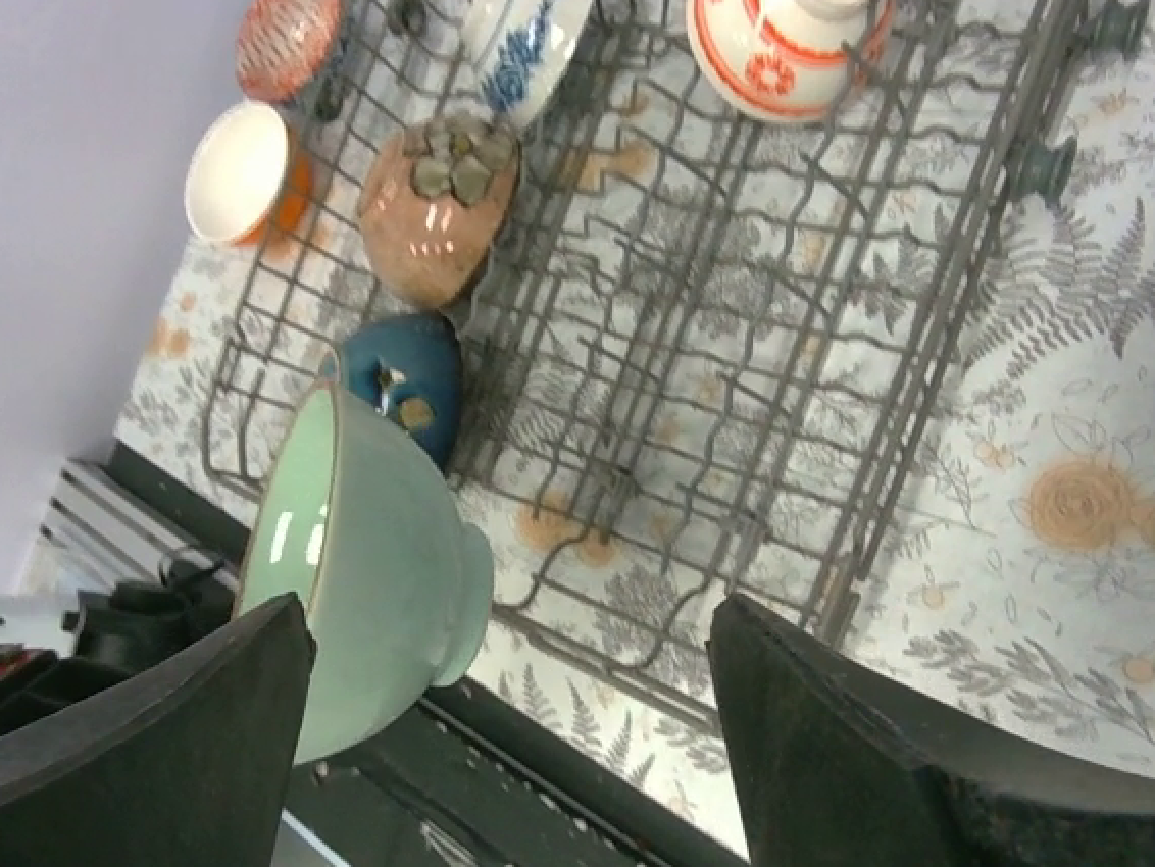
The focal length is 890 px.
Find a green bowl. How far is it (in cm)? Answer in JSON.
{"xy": [362, 539], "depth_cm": 22.9}
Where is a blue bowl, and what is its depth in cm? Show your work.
Position in the image: (392, 360)
Edges: (358, 328), (460, 407)
Span in the image = sqrt((460 - 358)^2 + (407 - 328)^2) = 129 px
Real span: about 8.1 cm
Depth = focal length * real span / span in the image = 890 * 8.1 / 129 = 55.9 cm
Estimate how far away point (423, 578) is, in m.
0.24
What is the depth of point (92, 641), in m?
0.55
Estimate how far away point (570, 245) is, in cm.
58.5
